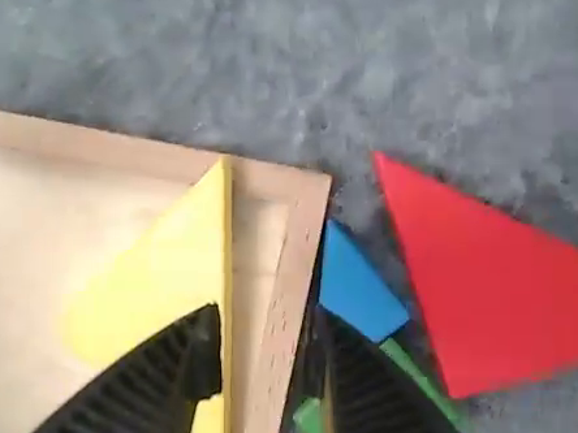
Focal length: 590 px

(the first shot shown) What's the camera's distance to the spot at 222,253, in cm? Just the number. 15.7
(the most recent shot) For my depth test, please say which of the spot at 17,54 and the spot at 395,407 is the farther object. spot at 17,54
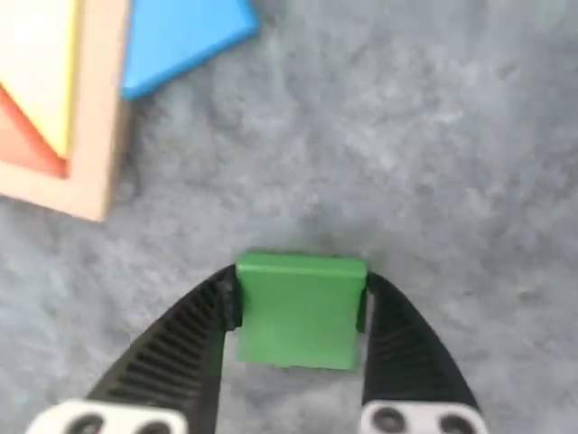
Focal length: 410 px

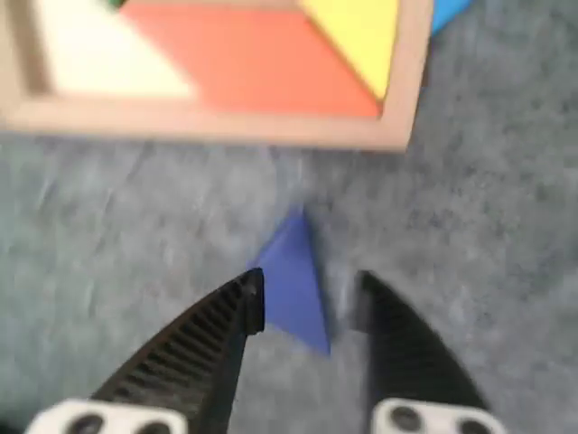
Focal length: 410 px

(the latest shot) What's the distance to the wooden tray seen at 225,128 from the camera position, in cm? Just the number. 12.0
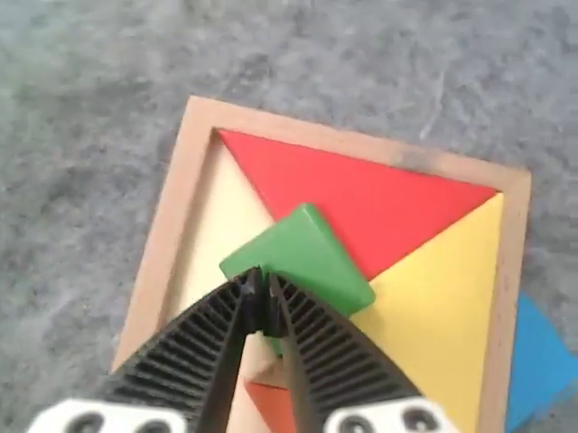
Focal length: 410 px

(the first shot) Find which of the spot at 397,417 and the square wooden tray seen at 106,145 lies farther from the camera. square wooden tray seen at 106,145
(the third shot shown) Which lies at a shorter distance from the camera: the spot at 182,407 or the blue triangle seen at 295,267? spot at 182,407
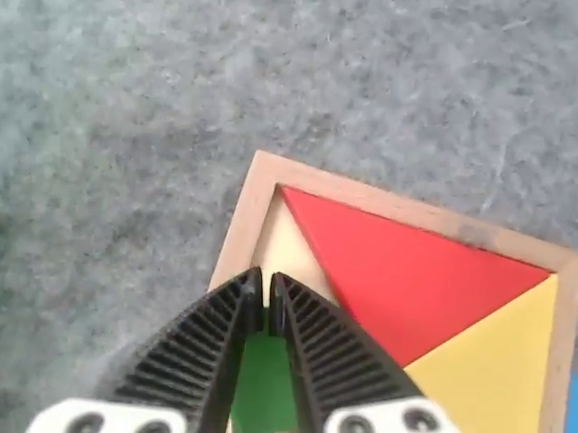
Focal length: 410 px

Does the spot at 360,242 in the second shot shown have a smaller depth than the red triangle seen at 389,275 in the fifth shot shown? yes
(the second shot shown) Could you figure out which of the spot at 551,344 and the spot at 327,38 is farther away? spot at 551,344
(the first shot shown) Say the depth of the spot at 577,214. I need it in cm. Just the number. 15.7
